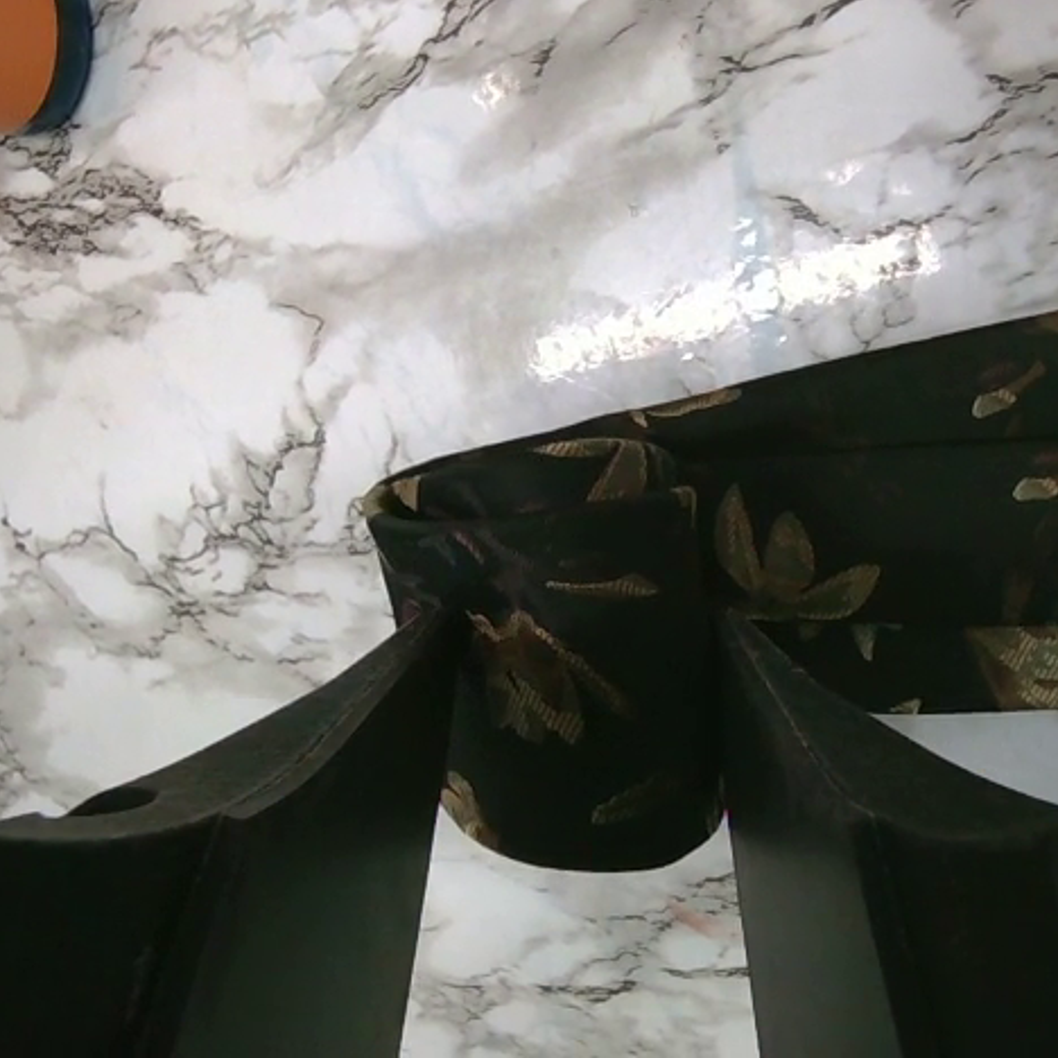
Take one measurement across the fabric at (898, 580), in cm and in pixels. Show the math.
Real size ≈ 6.8 cm
Opposite edges: (845, 360), (930, 712)
Size in pixels = sqrt((930 - 845)^2 + (712 - 360)^2) = 362 px
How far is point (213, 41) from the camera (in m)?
0.22
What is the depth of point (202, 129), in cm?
22.4
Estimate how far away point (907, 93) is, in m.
0.15
